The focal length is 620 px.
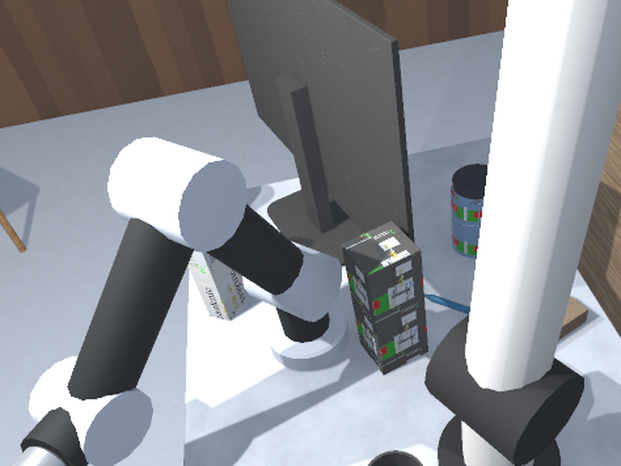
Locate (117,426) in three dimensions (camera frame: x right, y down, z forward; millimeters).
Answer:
(-207, 208, 676)

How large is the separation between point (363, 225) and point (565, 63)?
0.567 meters

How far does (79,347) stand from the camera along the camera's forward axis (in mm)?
2150

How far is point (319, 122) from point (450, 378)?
18.07 inches

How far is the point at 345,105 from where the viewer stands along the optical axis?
2.587 ft

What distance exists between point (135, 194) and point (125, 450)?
302 millimetres

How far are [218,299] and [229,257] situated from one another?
273mm

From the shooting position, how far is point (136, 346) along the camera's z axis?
64.5 centimetres

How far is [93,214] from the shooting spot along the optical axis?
2.720m

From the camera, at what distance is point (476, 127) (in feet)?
8.905

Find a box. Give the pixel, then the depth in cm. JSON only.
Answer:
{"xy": [387, 295], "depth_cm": 74.5}

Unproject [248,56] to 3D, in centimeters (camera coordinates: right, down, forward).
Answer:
(-10.9, -31.2, 112.7)

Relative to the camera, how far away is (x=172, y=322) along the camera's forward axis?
215.9 cm

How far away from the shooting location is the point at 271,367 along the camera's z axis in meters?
0.884

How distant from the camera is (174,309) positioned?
2.204 m
